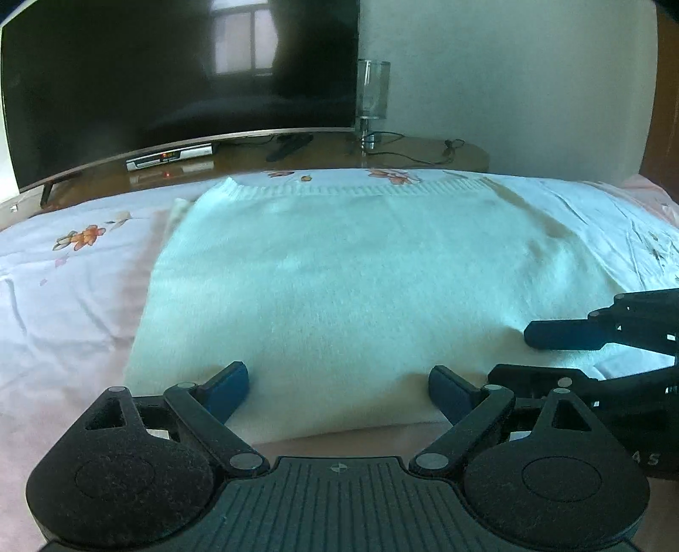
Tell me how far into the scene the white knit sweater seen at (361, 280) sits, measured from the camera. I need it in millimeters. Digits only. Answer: 199
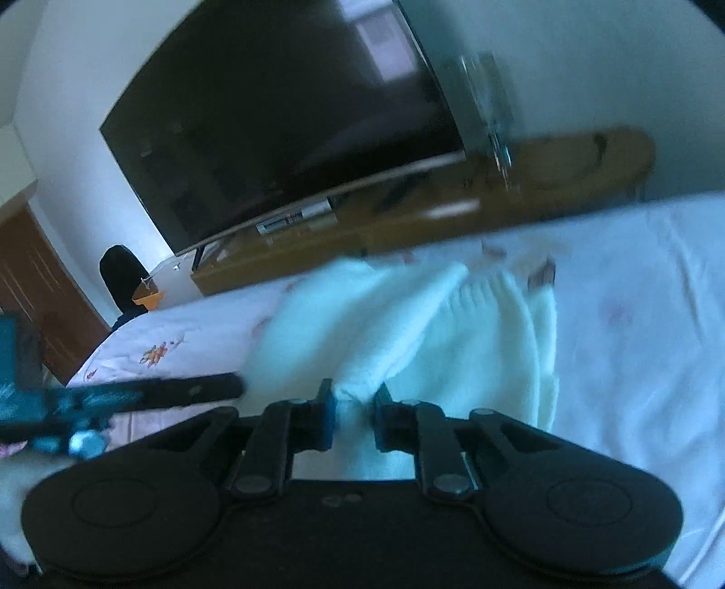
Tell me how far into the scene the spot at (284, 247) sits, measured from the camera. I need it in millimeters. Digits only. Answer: 889
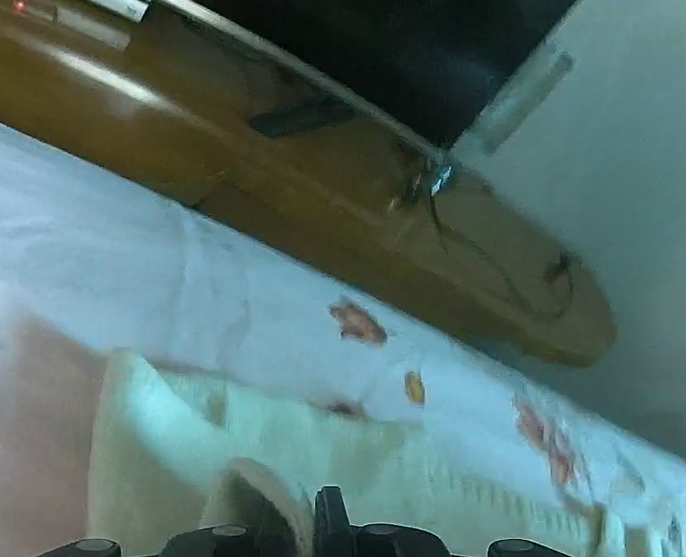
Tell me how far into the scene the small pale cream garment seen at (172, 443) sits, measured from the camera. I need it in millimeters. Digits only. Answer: 158
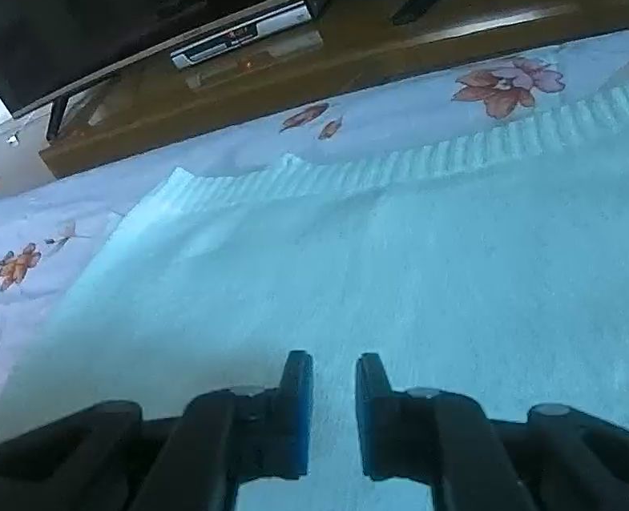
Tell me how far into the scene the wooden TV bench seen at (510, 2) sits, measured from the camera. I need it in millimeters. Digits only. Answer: 633
